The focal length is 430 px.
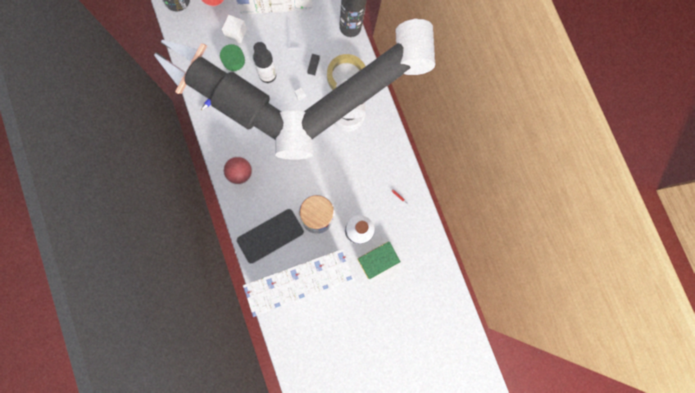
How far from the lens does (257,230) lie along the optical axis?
1.04 m

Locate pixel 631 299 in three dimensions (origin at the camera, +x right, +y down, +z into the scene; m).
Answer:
(0.630, 0.228, 0.952)

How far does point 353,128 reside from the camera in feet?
3.52

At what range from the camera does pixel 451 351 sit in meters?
1.03

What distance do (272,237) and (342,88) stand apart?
1.469 ft

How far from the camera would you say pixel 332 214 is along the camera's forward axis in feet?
3.01

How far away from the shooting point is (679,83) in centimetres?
220.8

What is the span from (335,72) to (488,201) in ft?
2.40

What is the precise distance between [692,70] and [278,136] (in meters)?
2.48

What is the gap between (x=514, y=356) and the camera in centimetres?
195.6

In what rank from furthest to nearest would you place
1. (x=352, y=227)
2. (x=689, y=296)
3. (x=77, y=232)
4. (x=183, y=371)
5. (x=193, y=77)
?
(x=689, y=296) → (x=183, y=371) → (x=352, y=227) → (x=77, y=232) → (x=193, y=77)

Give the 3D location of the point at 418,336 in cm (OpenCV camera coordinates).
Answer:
(17.1, 33.8, 103.3)

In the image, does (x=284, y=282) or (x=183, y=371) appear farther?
(x=183, y=371)

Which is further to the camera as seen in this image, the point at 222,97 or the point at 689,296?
the point at 689,296

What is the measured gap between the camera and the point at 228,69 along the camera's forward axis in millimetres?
1092

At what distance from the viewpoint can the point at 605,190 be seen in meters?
0.91

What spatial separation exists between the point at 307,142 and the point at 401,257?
44.6 cm
